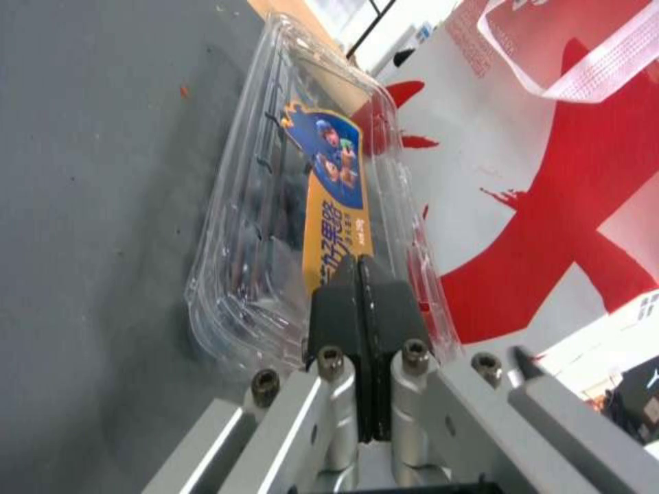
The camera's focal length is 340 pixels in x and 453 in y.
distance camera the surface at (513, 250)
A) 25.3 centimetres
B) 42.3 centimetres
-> A
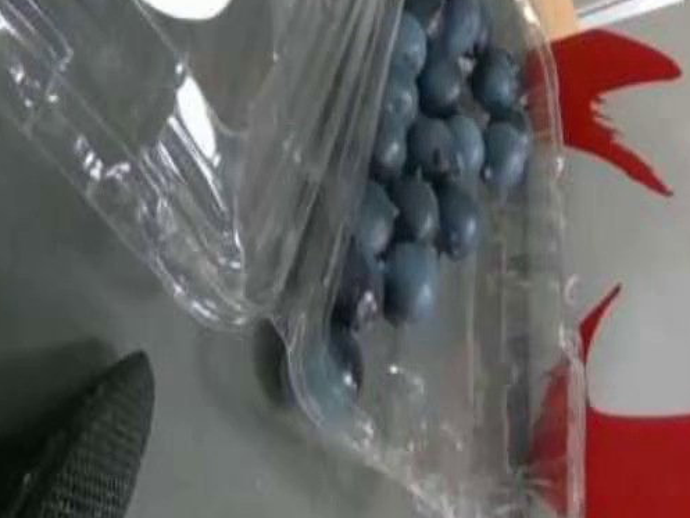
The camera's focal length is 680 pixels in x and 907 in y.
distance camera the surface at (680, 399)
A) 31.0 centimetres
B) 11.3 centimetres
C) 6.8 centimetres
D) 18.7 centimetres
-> A
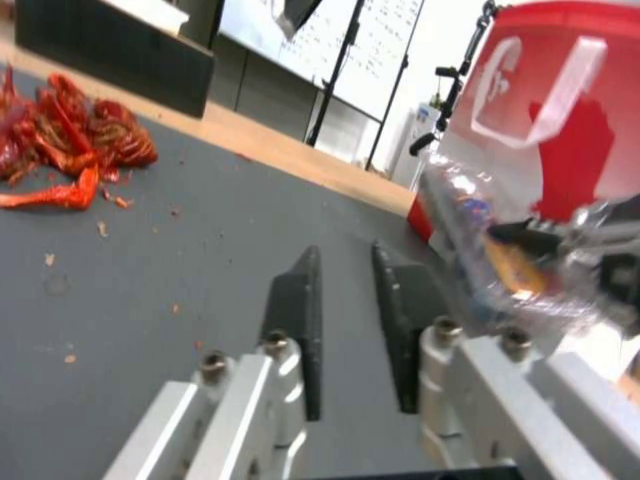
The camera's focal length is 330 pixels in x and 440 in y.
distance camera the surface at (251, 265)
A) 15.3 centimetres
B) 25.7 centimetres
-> B
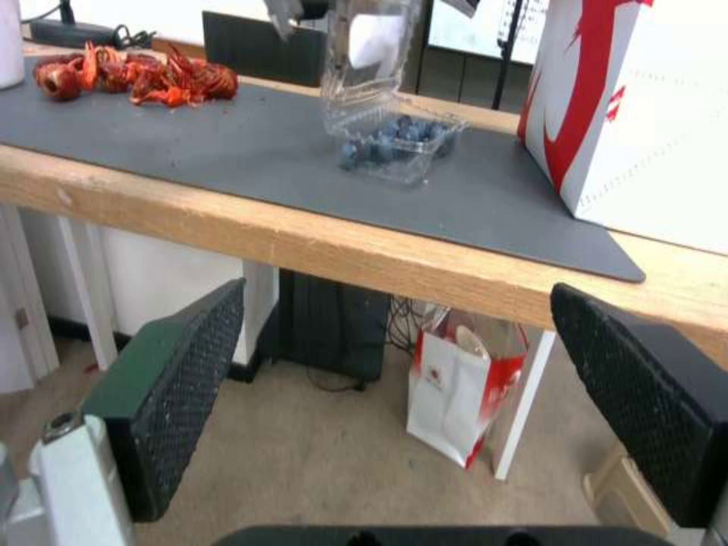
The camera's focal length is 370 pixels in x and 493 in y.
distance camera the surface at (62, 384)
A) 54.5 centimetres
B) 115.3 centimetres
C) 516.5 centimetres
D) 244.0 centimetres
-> B
